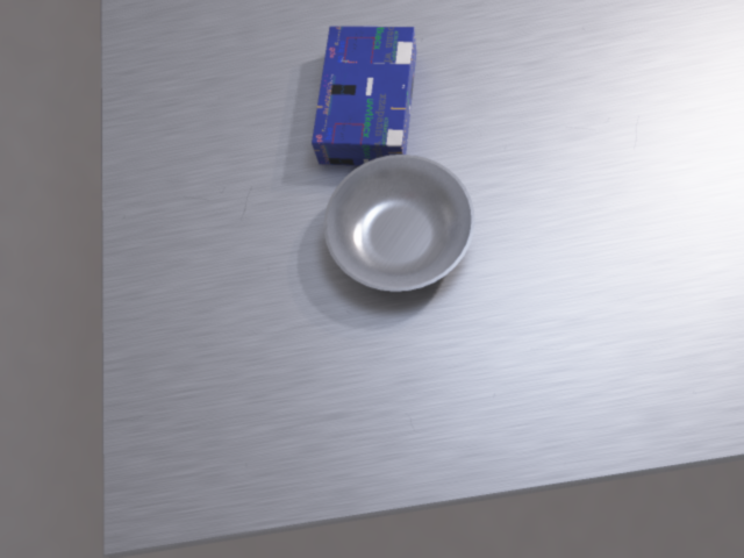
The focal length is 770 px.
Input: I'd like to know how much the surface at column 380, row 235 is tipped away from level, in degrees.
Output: 0 degrees.
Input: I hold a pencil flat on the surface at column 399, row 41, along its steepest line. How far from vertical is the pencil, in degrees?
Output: 90 degrees.
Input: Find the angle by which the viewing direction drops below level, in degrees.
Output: 67 degrees.
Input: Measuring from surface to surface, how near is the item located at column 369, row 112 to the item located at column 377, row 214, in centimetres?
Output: 0.5 centimeters.
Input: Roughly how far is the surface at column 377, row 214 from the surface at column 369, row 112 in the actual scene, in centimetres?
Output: 9.7 centimeters.
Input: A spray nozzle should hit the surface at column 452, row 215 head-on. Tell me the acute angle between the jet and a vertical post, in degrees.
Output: 42 degrees.
